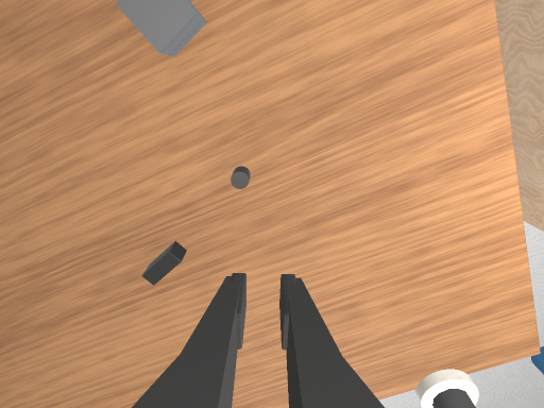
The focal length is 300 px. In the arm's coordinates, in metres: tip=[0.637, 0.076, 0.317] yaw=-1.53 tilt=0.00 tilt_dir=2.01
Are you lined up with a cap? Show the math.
Cap: at (240, 177)
Going straight down, the gripper lands at: (267, 162)
Gap right in the picture ≈ -0.029 m
Gap up in the picture ≈ -0.012 m
Picture right, in the arm's axes = (cos(yaw), sin(yaw)) = (cos(-1.53), sin(-1.53)) = (0.041, -0.999)
Picture up, in the arm's axes = (-sin(yaw), cos(yaw)) = (0.999, 0.041)
Move = gap right × picture right + gap up × picture up = -0.029 × (0.041, -0.999) + (-0.012) × (0.999, 0.041) = (-0.013, 0.028) m
Goal = tip + move = (0.637, 0.076) + (-0.013, 0.028) = (0.624, 0.104) m
Distance to move = √((-0.013)² + 0.028²) = 0.031 m
Lined up (within 0.02 m)? 0.031 ≥ 0.02, so no
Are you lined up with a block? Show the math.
Block: at (164, 22)
Going straight down, the gripper lands at: (267, 162)
Gap right in the picture ≈ -0.090 m
Gap up in the picture ≈ 0.129 m
Picture right, in the arm's axes = (cos(yaw), sin(yaw)) = (cos(-1.53), sin(-1.53)) = (0.041, -0.999)
Picture up, in the arm's axes = (-sin(yaw), cos(yaw)) = (0.999, 0.041)
Move = gap right × picture right + gap up × picture up = -0.090 × (0.041, -0.999) + 0.129 × (0.999, 0.041) = (0.125, 0.095) m
Goal = tip + move = (0.637, 0.076) + (0.125, 0.095) = (0.762, 0.171) m
Distance to move = √(0.125² + 0.095²) = 0.157 m
Lined up (within 0.02 m)? 0.157 ≥ 0.02, so no
